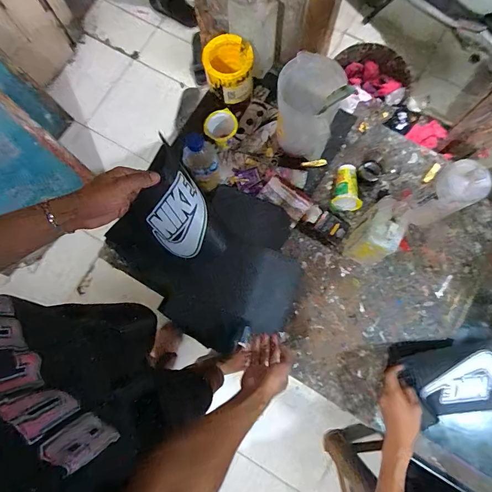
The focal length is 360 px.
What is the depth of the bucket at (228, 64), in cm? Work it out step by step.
Edge pixels: (227, 33), (227, 105)
True size ≈ 16.7 cm
Size in the image = 105 - 33 = 72 px
Distance = focal length × true size / size in the image = 360 × 16.7 / 72 = 83.5 cm
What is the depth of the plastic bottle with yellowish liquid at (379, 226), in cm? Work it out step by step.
Edge pixels: (403, 202), (357, 262)
True size ≈ 15.7 cm
Size in the image = √((403 - 357)² + (262 - 202)²) = 76 px
Distance = focal length × true size / size in the image = 360 × 15.7 / 76 = 74.4 cm
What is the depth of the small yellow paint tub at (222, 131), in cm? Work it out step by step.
Edge pixels: (208, 115), (233, 137)
True size ≈ 7.9 cm
Size in the image = √((233 - 208)² + (137 - 115)²) = 33 px
Distance = focal length × true size / size in the image = 360 × 7.9 / 33 = 86.2 cm
